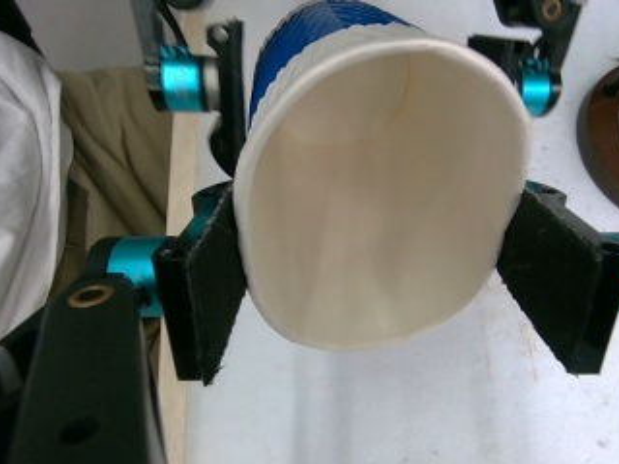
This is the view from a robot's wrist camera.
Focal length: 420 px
For my depth test, please say which of the surface at 430,128 and the surface at 227,265 is the farther object.
the surface at 430,128
Compute the depth of the surface at 536,389 in camera coordinates. No need to be exact.
19 centimetres
What's the range from the camera to the surface at 616,35? No need to be exact.
26 centimetres
How far from the camera would you say the surface at 171,318 is? No need to be exact.
8 centimetres
